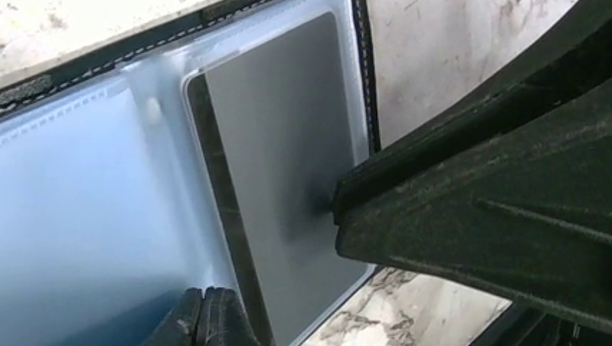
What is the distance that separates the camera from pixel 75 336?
12.4cm

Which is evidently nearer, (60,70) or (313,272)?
(60,70)

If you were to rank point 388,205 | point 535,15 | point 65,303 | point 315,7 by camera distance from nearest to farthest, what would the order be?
point 65,303 < point 388,205 < point 315,7 < point 535,15

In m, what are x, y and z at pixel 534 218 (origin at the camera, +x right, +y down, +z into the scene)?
(0.054, 0.011, 0.156)

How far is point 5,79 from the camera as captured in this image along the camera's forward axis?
0.377ft

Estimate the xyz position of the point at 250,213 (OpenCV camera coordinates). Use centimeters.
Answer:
(-1.5, 1.1, 16.4)

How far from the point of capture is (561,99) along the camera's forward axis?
0.556ft

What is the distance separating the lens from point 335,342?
0.691 ft

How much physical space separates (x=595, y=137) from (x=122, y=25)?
10.5cm

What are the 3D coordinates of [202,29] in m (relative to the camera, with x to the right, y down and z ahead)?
(-0.025, -0.034, 0.149)

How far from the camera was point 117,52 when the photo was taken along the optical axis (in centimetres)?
13.2

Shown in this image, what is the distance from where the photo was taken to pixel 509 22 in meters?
0.286

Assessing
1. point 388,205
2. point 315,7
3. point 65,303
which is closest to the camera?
point 65,303

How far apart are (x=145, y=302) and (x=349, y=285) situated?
0.084 meters

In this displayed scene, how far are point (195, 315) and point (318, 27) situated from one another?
94 millimetres

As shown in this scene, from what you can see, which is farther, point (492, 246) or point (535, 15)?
point (535, 15)

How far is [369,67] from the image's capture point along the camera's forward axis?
205 millimetres

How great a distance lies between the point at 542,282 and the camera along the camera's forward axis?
0.168 metres

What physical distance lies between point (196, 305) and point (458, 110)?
0.089 m

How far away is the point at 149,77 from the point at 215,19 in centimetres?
2.7

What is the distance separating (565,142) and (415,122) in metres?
0.093

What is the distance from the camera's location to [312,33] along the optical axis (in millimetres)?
177

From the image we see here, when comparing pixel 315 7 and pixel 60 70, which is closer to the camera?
pixel 60 70
